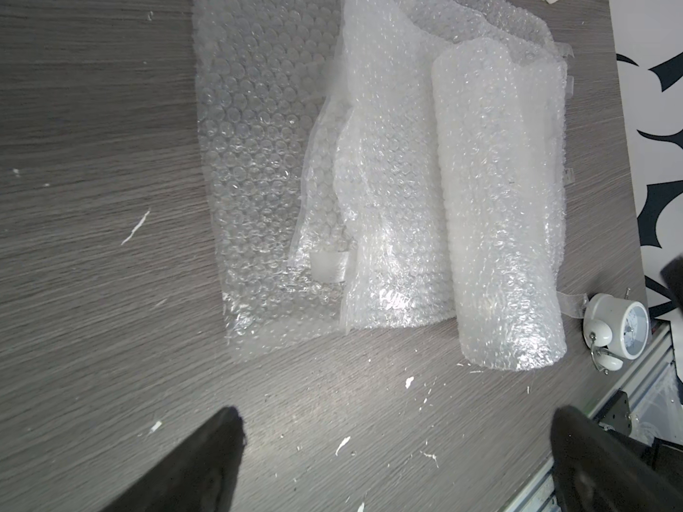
### i need the depth for the tube seen at (496, 207)
approximately 10 inches

### i need the depth for pixel (81, 324)
approximately 8 inches

### i need the depth for pixel (362, 337)
approximately 11 inches

### i need the depth for pixel (587, 449)
approximately 3 inches

### i need the depth for pixel (613, 403)
approximately 18 inches

### i need the depth for pixel (371, 423)
approximately 11 inches

### which one closer to camera, pixel (271, 137) or pixel (562, 275)?
pixel (271, 137)

### Measure the straight-line distance from pixel (562, 275) to the tube seen at (496, 207).
approximately 9 inches

